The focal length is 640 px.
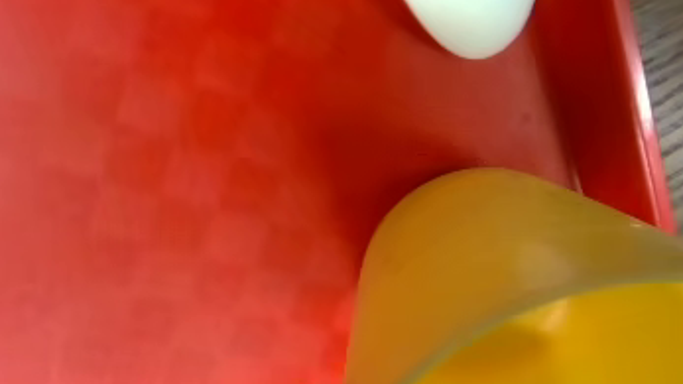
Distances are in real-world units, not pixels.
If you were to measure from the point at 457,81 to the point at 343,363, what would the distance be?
78 millimetres

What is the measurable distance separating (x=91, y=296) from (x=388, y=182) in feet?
0.24

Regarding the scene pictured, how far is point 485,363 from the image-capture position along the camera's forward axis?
0.15 metres

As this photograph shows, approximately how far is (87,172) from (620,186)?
12.5 cm

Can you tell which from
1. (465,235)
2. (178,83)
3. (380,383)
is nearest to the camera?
(380,383)

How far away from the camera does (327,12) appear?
133 mm

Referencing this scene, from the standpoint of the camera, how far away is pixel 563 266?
3.12 inches

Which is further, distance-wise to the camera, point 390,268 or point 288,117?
point 288,117

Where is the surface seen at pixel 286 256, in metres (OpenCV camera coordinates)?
(-0.013, 0.016, 0.153)

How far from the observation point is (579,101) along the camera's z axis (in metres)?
0.15

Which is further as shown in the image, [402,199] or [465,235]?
[402,199]

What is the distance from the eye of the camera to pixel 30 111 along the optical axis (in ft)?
0.42

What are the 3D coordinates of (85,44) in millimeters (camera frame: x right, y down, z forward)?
(-50, -29, 125)

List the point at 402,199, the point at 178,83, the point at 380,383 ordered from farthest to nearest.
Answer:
the point at 402,199 → the point at 178,83 → the point at 380,383

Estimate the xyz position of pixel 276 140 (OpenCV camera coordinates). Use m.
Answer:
(-0.014, -0.011, 0.141)

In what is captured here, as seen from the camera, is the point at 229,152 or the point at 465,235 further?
the point at 229,152

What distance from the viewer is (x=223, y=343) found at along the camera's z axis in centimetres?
15.8

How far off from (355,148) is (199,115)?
0.116 feet

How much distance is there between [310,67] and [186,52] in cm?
2.6

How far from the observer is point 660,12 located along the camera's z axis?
153mm

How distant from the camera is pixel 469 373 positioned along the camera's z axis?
5.90 inches

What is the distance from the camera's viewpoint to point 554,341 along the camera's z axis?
0.15m

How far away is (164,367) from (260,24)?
8.6 cm
